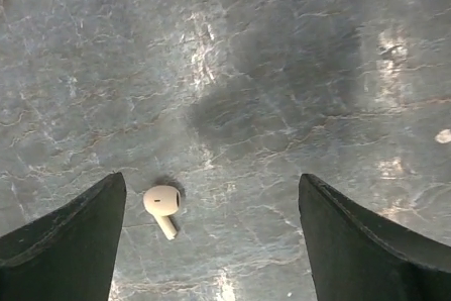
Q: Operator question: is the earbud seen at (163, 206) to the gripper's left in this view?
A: yes
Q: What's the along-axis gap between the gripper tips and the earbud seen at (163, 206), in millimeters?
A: about 16mm
